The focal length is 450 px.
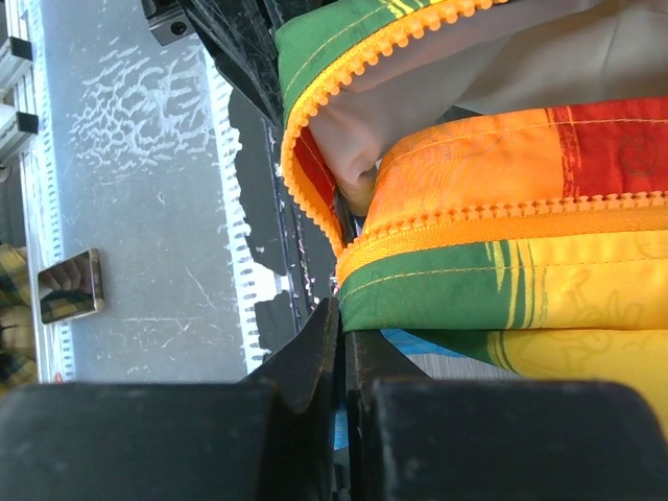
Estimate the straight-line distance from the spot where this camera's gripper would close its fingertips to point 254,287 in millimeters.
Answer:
256

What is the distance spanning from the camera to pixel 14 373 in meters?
0.891

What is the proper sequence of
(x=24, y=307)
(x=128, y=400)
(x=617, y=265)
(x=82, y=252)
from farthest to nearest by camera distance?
1. (x=24, y=307)
2. (x=82, y=252)
3. (x=617, y=265)
4. (x=128, y=400)

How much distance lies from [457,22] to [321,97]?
0.123ft

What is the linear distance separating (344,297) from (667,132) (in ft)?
0.305

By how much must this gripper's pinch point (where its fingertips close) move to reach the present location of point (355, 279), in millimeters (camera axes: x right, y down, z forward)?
(4, -12, -29)

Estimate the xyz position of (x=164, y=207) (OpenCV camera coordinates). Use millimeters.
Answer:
(-176, -45, 476)

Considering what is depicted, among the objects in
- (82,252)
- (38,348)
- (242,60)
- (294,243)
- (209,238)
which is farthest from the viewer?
(38,348)

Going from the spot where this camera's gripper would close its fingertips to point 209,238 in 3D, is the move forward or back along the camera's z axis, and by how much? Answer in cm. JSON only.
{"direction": "forward", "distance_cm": 28.2}

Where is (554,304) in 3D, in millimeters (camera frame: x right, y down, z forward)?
(54, 13, 109)

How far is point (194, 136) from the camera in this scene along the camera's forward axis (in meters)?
0.447

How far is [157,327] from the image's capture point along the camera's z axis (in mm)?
484

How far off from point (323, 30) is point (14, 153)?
0.792 m

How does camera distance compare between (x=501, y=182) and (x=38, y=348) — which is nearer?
(x=501, y=182)

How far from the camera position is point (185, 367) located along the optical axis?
455 mm

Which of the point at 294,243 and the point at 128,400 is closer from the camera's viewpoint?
the point at 128,400

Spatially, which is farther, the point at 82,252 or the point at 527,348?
the point at 82,252

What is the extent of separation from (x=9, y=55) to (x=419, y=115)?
30.94 inches

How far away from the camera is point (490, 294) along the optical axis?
11.0 cm

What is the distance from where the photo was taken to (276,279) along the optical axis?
1.244 ft

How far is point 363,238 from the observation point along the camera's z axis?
123 mm

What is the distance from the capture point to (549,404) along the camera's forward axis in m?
0.033

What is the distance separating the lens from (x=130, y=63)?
1.701 feet

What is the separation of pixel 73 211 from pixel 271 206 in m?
0.366

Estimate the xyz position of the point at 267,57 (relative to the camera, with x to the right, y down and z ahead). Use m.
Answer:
(-0.018, -0.053, 0.125)

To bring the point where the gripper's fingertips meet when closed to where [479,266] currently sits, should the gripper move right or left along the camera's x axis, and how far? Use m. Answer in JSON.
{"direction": "right", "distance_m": 0.033}

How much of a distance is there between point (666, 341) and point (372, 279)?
0.072 m
